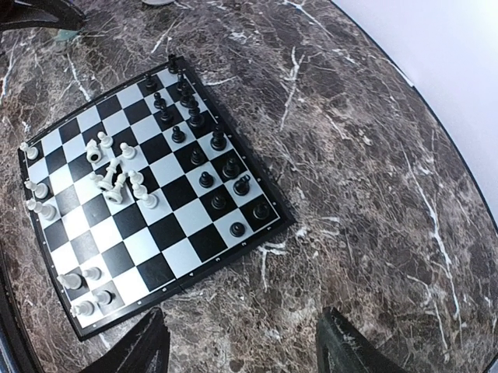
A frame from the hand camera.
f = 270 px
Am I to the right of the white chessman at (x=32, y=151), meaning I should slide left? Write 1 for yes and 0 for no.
1
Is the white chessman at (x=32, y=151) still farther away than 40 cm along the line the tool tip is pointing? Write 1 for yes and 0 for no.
0
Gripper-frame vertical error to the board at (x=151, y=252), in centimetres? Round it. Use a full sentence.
The up/down move of the end effector in its own frame that lines it up with the board at (x=151, y=252) is 9 cm down.
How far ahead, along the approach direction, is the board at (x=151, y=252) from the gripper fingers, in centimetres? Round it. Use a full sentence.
Along where the gripper points, the separation between its tips and the board at (x=151, y=252) is 15 cm.
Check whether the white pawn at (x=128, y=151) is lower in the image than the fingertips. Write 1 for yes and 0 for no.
0.
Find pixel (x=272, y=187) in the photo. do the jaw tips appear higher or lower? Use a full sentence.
The jaw tips are lower in the photo.
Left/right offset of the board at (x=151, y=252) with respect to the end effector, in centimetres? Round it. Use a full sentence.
Seen from the wrist camera, the board at (x=151, y=252) is offset from the fingertips by 10 cm to the left.
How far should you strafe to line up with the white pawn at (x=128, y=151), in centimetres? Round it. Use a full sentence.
For the fingers to line up with the white pawn at (x=128, y=151), the hand should shift 13 cm to the left.
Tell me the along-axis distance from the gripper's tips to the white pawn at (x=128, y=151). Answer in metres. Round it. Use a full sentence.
Ignoring sideways offset, the white pawn at (x=128, y=151) is ahead of the fingertips along the approach axis by 0.22 m.
